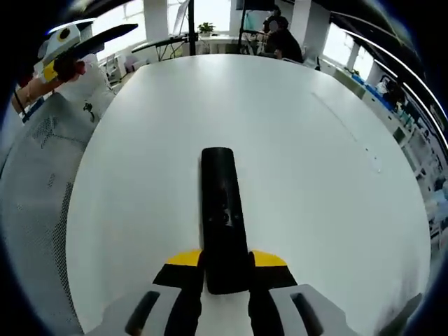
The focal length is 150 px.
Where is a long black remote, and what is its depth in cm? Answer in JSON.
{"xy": [226, 255], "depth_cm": 10.8}
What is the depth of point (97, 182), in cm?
15.9
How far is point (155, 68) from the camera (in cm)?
41.8
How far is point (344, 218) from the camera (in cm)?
14.9
